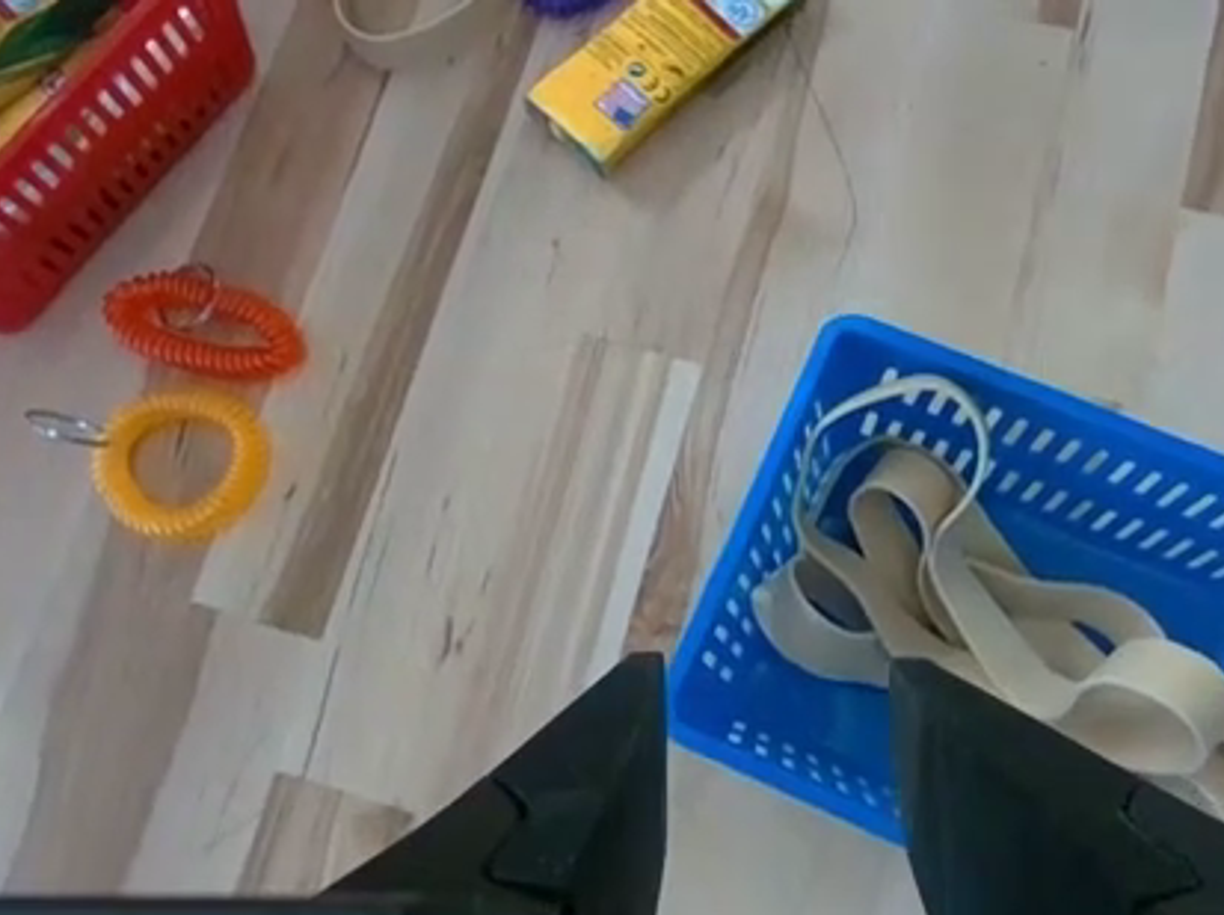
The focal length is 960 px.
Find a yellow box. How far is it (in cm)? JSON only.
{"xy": [612, 90], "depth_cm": 30.4}
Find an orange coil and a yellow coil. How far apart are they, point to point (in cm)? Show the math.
Orange coil: at (173, 300), depth ~ 30.7 cm
Yellow coil: at (173, 522), depth ~ 29.2 cm
Difference across the image ~ 7.2 cm
Depth difference = 30.7 - 29.2 = 1.5 cm
Total distance = sqrt(difference across the image**2 + depth difference**2) = sqrt(7.2**2 + 1.5**2) = 7.4 cm
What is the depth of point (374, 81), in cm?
32.8
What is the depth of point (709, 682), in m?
0.242
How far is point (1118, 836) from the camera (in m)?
0.065
